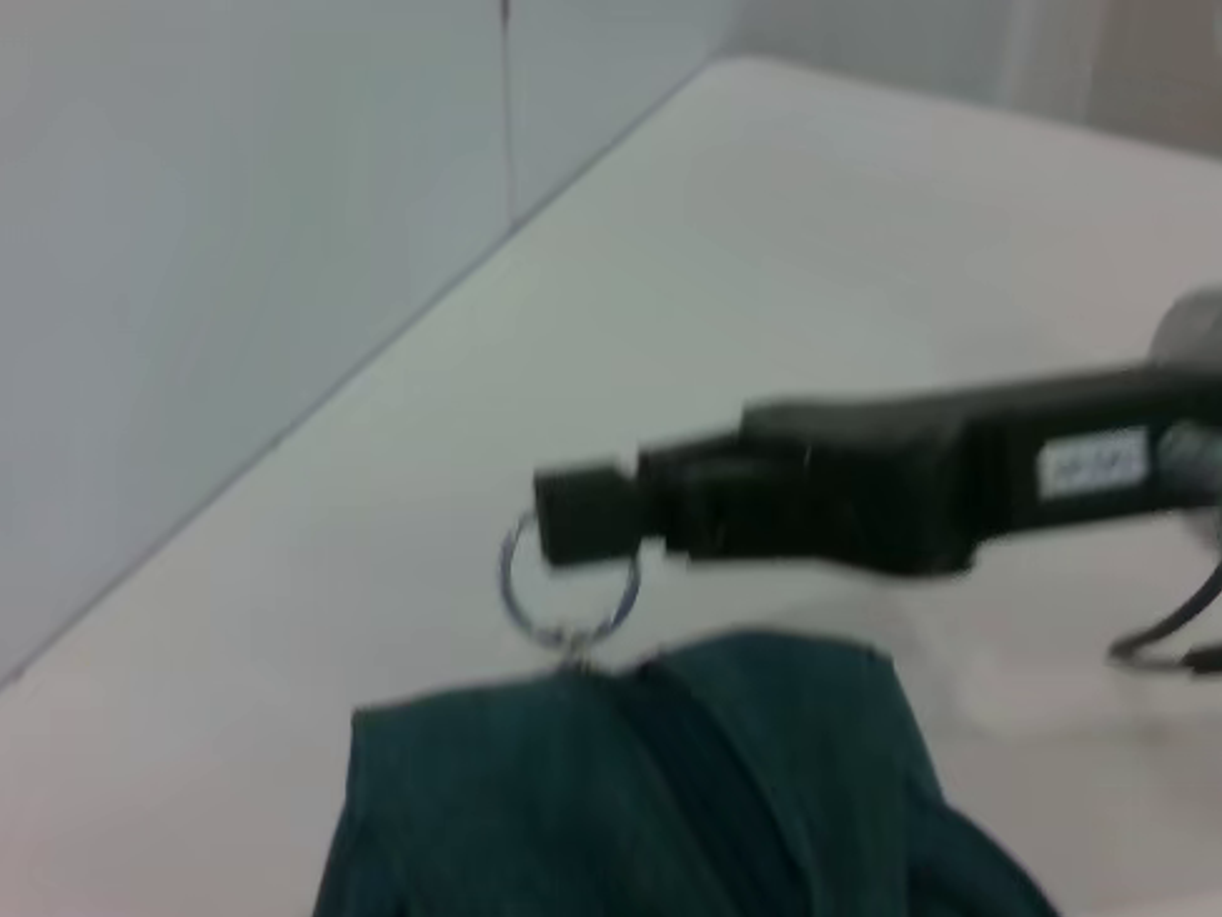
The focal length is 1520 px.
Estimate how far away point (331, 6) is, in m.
0.525
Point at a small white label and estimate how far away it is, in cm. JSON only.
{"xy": [1088, 464], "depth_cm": 36.4}
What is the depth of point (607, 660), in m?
0.501
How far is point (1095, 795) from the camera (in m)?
0.449
